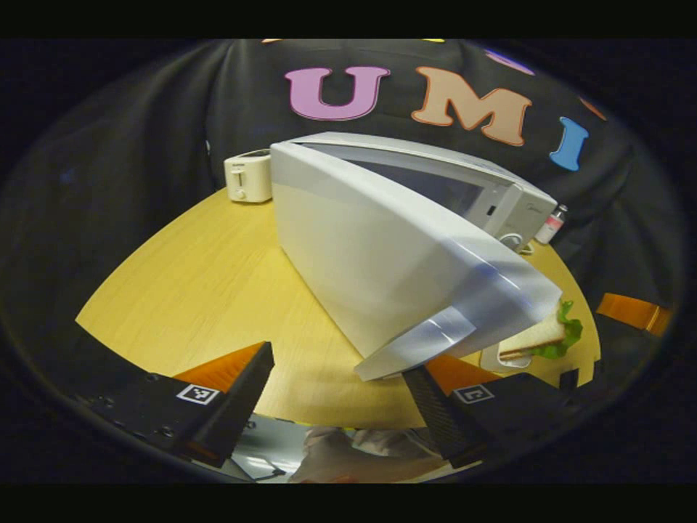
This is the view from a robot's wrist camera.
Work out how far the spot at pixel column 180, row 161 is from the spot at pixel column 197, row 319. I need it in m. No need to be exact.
0.63 m.
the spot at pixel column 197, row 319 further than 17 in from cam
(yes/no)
No.
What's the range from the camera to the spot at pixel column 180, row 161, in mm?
543 mm.
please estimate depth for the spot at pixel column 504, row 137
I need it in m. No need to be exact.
0.47 m.
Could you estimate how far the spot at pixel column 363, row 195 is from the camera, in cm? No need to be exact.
14 cm.
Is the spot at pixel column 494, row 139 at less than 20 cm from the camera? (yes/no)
No.
